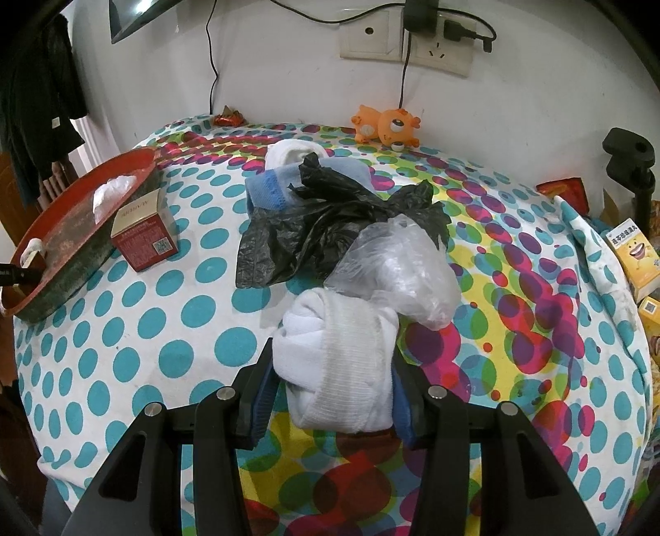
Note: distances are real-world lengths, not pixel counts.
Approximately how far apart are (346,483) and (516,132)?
14.95 inches

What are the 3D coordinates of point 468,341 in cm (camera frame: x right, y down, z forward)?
(8.0, 3.5, 12.7)

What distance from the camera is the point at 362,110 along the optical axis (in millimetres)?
261

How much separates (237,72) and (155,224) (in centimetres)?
36.4

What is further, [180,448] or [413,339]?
[413,339]

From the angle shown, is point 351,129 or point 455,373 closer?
point 455,373

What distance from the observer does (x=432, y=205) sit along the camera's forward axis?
15.2 centimetres

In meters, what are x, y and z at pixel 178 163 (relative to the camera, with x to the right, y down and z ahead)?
(-0.219, -0.169, 0.293)

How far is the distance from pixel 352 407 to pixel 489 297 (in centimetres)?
12.1

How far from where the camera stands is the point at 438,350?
125mm

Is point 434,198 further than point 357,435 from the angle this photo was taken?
Yes

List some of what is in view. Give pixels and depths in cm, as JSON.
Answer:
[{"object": "rolled sock", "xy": [338, 367], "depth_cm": 8.4}]

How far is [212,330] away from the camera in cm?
13.5

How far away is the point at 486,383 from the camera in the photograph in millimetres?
110

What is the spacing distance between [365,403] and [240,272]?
7.9 cm

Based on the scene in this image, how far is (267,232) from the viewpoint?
4.87 inches

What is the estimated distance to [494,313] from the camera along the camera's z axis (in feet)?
0.450

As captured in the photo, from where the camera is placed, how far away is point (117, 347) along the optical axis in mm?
123
